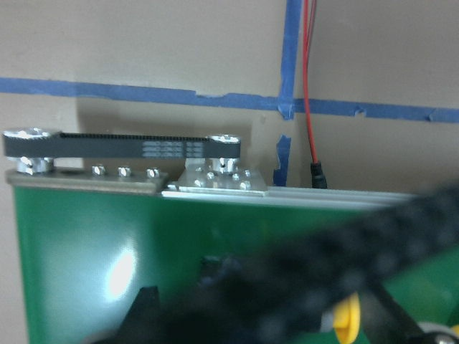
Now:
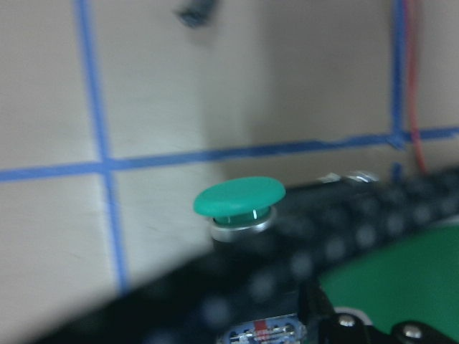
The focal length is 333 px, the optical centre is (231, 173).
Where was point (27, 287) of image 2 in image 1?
out of view
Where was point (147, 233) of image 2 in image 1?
hidden
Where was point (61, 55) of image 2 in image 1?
out of view
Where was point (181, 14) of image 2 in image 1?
out of view
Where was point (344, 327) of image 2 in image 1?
on the gripper
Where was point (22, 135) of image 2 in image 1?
out of view
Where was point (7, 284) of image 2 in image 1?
out of view
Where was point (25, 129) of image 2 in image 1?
out of view
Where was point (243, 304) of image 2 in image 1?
on the gripper
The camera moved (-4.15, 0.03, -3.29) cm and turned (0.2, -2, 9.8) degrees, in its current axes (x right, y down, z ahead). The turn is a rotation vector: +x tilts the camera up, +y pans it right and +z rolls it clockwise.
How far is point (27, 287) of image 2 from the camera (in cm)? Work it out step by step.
In image 1: out of view, so can't triangulate
Depth ~ 29.4 cm
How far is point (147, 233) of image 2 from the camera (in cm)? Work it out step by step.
In image 1: hidden, so can't triangulate
Depth ~ 27.9 cm
